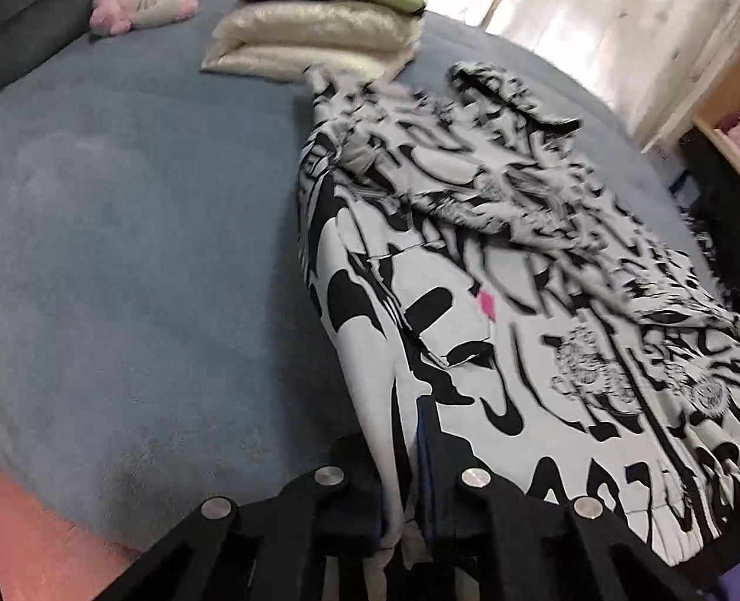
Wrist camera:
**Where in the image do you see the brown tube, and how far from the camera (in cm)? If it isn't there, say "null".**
null

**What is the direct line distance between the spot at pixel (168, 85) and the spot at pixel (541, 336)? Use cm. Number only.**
51.0

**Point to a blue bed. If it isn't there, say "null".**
(101, 269)

